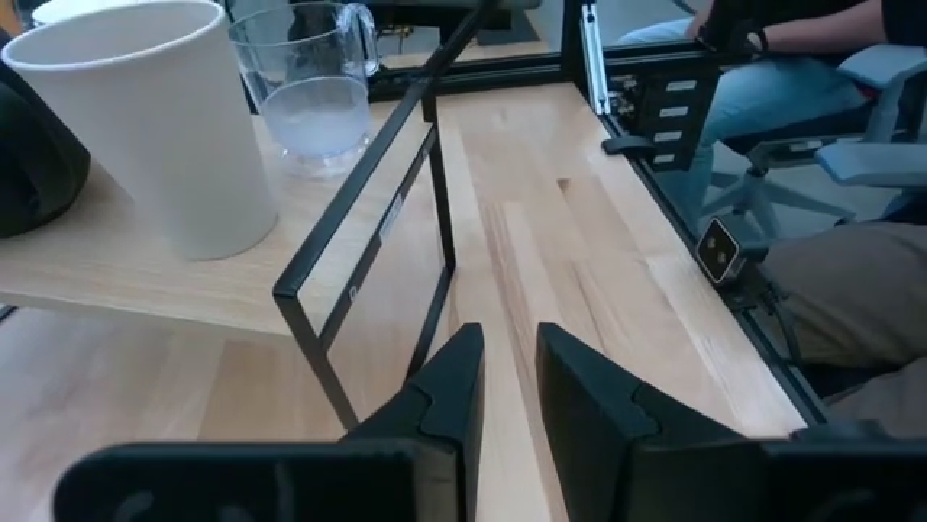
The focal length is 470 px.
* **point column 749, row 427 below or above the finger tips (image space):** Below
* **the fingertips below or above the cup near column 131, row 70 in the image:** Below
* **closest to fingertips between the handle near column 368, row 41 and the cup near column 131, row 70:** The cup
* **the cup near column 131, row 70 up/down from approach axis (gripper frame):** Up: 2.5 inches
